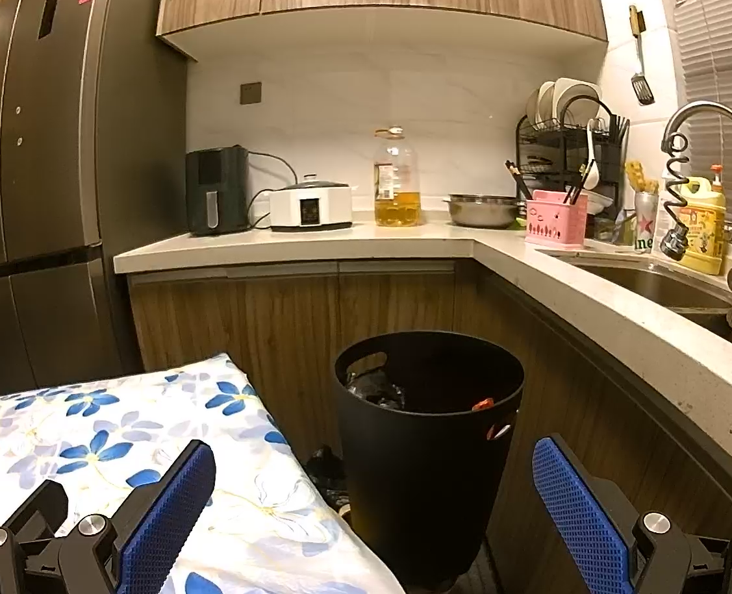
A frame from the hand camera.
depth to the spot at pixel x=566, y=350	518 mm
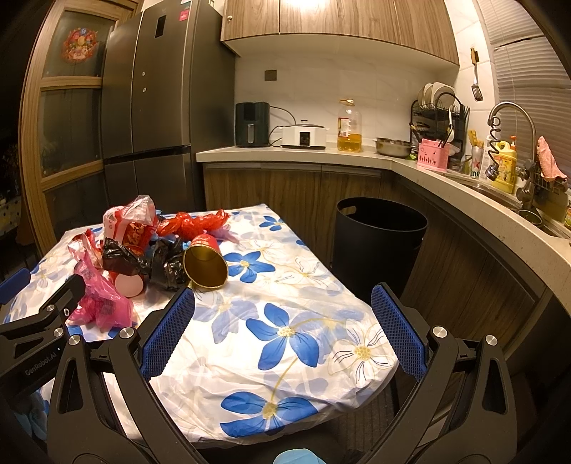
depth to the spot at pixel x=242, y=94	1358 mm
